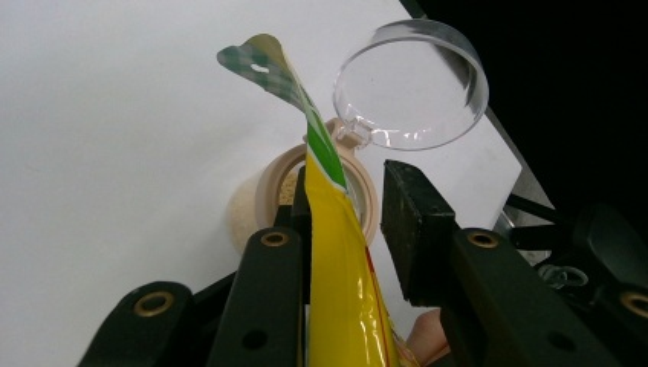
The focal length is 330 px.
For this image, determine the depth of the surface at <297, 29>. The depth is 12.9 in.
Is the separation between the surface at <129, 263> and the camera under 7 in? No.
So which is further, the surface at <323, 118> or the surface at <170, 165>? I'd go with the surface at <323, 118>.
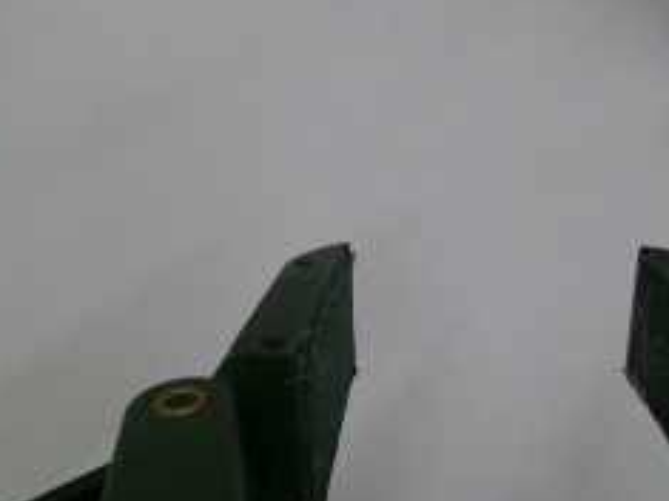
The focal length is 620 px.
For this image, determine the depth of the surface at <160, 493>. The depth is 2.3 in.
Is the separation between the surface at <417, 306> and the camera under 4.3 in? No.
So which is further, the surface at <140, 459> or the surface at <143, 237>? I'd go with the surface at <143, 237>.
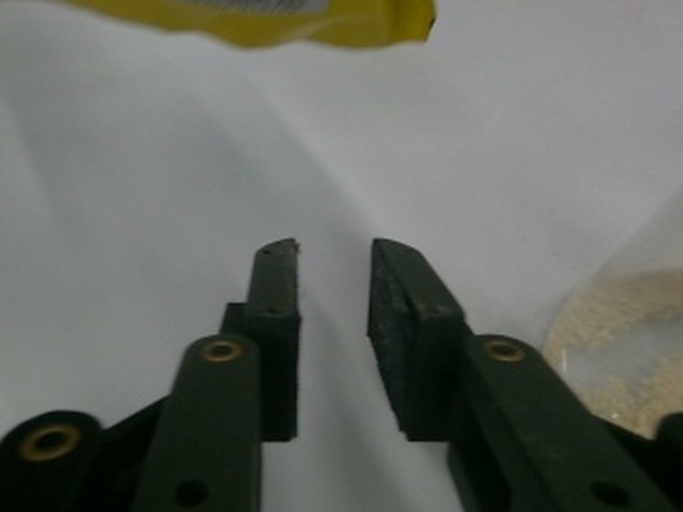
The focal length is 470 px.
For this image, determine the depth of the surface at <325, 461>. The depth is 4.9 in.
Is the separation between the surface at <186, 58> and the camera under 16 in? Yes.
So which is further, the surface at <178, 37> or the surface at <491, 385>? I'd go with the surface at <178, 37>.
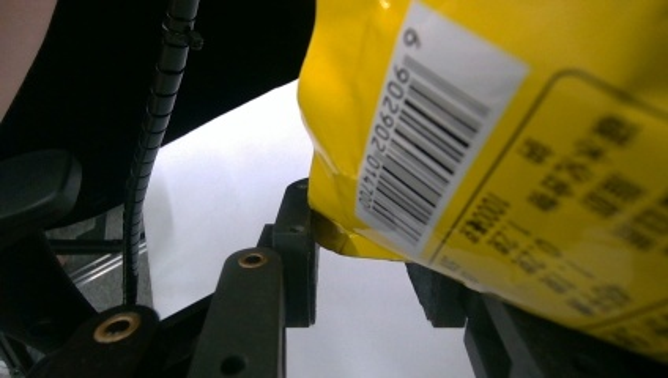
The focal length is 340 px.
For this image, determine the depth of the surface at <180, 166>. The depth is 14.0 in.
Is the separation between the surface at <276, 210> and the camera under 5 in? No.
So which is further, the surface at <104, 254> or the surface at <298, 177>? I'd go with the surface at <104, 254>.
